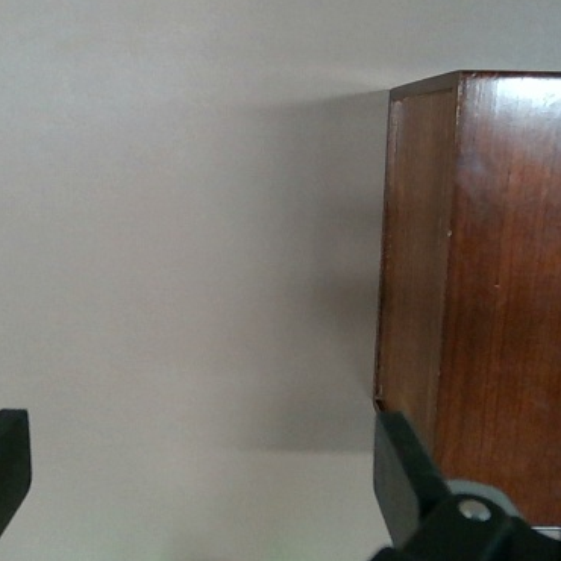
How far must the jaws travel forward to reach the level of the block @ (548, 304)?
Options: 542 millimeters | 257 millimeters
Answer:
257 millimeters
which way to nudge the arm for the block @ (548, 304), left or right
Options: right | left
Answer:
right
